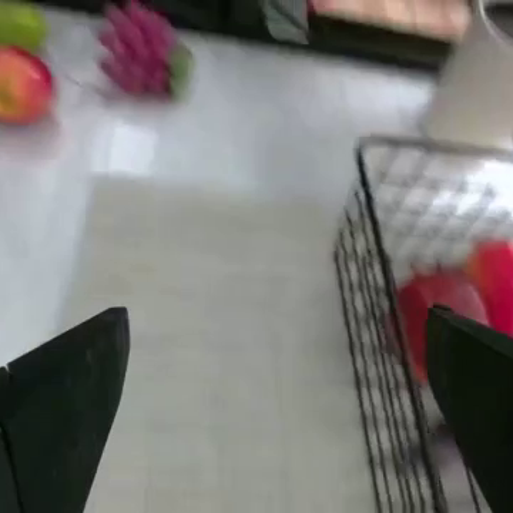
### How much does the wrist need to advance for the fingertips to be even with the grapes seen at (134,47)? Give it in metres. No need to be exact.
Approx. 0.38 metres.

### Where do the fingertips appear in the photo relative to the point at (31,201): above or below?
Below.

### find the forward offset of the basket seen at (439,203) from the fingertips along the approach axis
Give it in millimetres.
Approx. 366 millimetres.

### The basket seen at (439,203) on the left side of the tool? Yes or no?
No.

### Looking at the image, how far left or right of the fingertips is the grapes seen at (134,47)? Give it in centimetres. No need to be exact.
Left: 11 centimetres.

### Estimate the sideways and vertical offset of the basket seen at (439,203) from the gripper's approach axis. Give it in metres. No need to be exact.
Right: 0.19 metres; down: 0.06 metres.

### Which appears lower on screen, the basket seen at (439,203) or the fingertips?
The fingertips.

